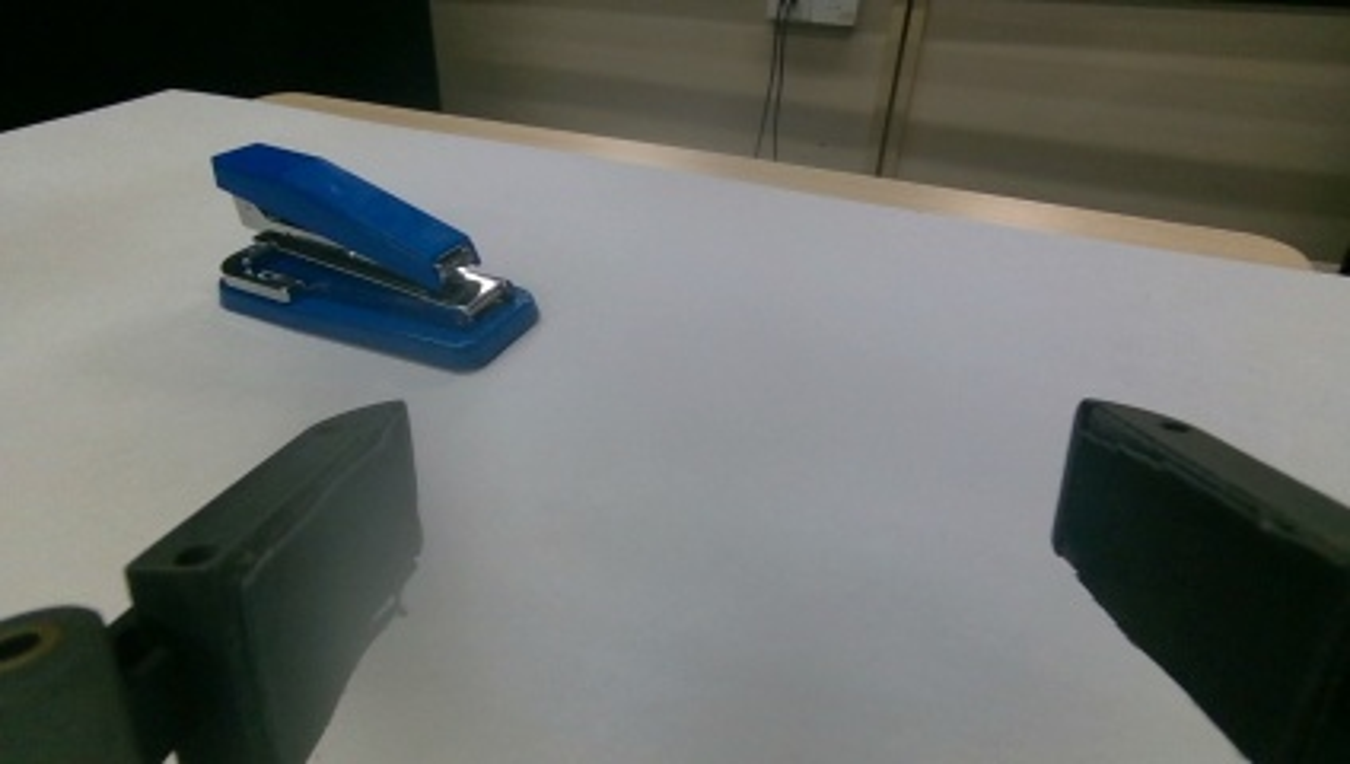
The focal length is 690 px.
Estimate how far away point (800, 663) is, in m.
0.159
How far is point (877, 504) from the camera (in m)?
0.198
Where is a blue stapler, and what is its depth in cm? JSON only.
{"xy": [355, 272], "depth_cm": 26.4}
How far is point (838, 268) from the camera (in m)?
0.316
